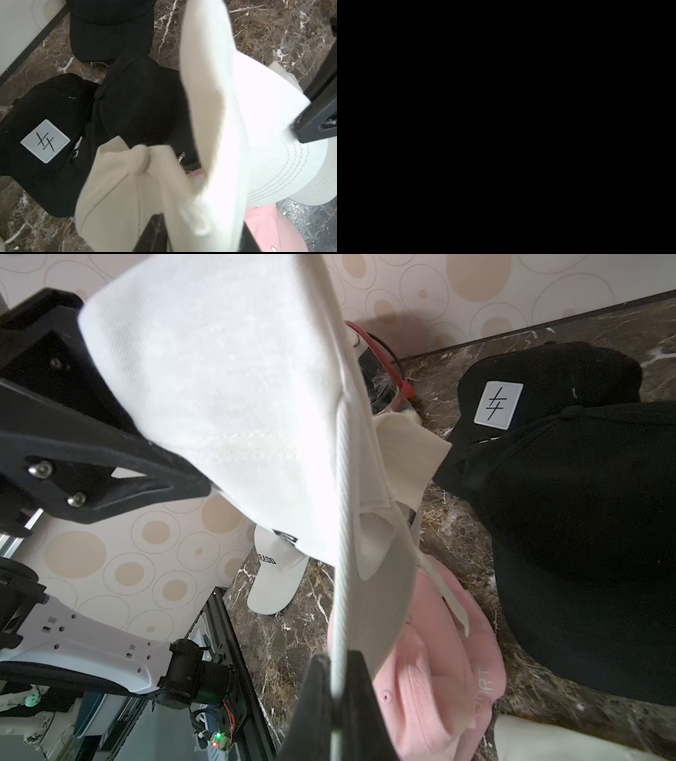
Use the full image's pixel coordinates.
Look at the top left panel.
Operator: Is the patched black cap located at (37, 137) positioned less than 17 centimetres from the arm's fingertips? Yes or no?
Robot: no
